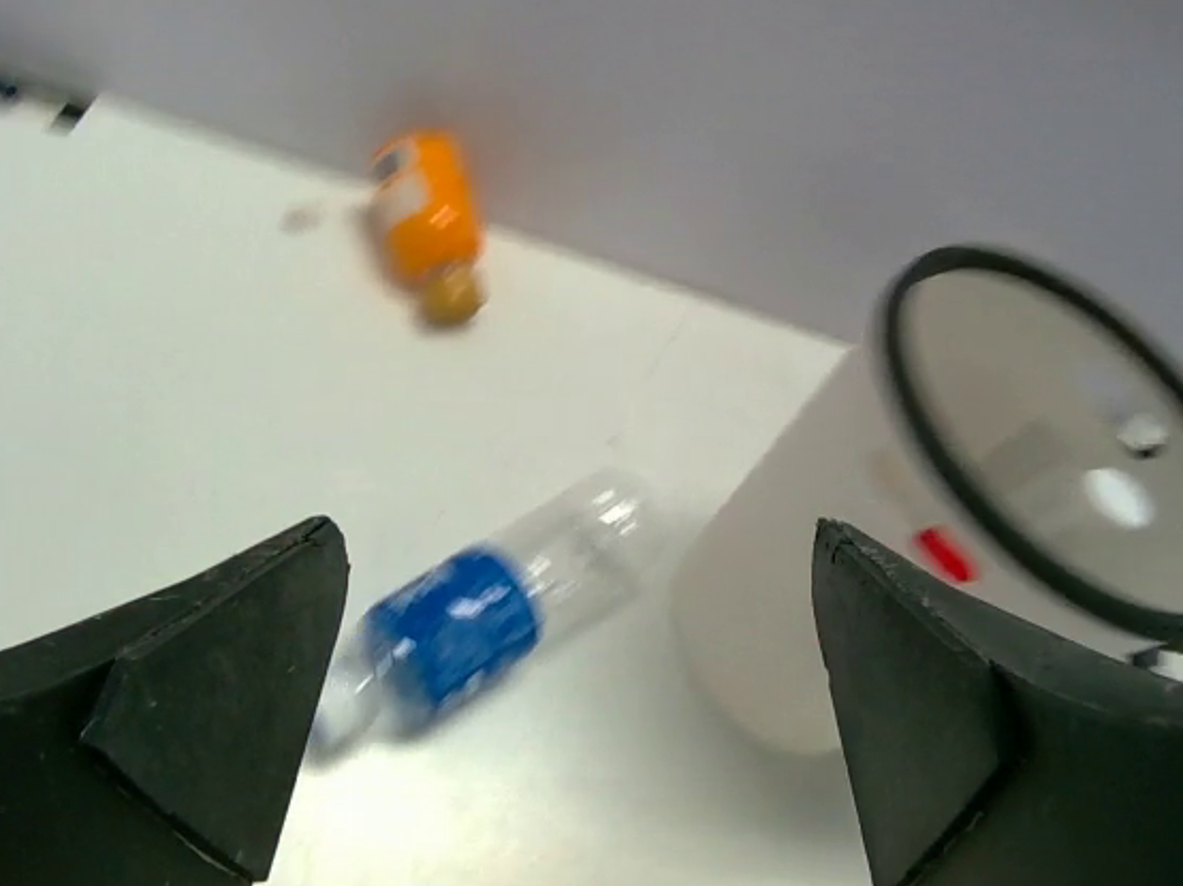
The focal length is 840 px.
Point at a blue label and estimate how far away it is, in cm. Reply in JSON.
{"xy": [458, 626], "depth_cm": 39.6}
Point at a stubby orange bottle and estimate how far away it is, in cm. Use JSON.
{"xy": [423, 201], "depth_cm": 54.1}
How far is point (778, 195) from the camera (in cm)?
60.6
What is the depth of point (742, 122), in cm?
56.1
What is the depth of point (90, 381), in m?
0.457
